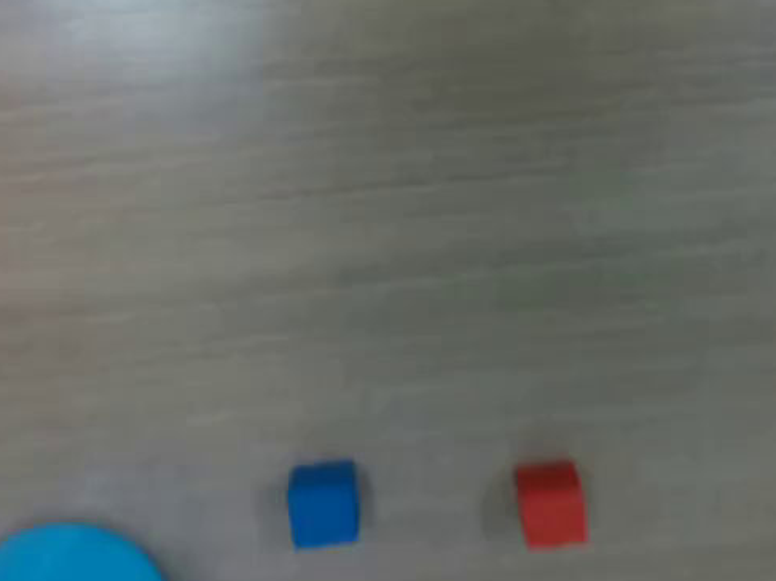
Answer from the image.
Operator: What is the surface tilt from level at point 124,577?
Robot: 86°
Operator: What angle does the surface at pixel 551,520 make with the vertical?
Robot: 88°
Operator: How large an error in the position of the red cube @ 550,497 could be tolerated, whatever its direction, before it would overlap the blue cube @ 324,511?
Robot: 2.5 in
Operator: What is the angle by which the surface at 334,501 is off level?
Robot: 10°
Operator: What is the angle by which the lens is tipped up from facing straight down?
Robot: 15°
